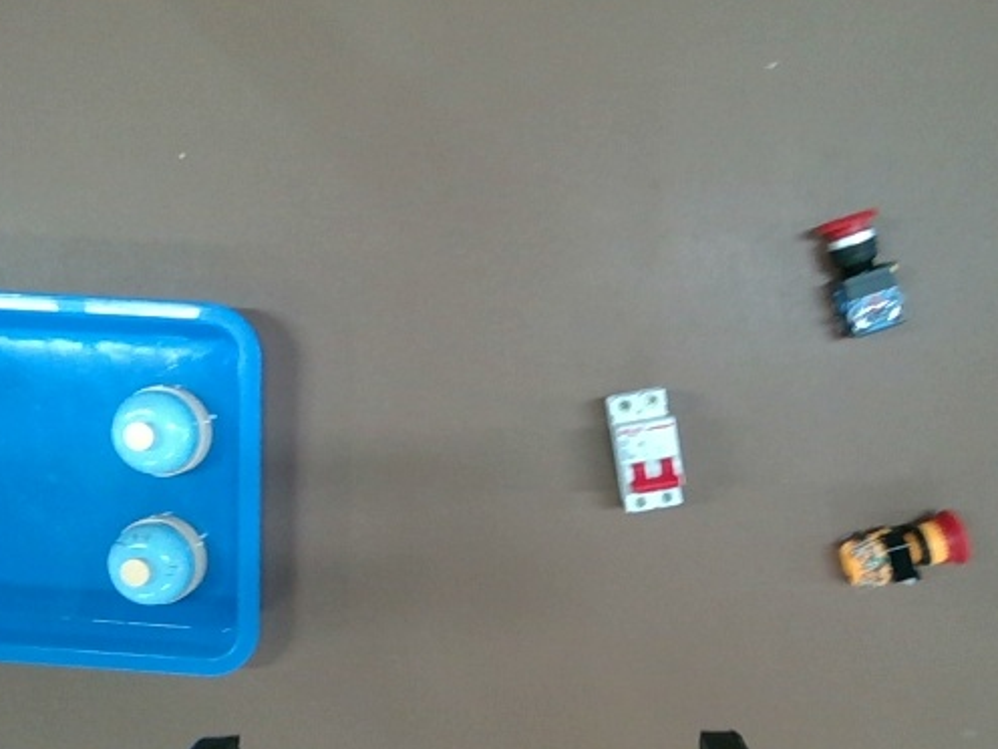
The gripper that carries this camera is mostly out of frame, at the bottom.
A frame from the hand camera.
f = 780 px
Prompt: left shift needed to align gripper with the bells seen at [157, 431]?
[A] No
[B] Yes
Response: B

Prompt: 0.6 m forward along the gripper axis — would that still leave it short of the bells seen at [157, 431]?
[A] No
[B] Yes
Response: A

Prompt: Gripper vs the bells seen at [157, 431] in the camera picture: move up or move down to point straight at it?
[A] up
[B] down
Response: A

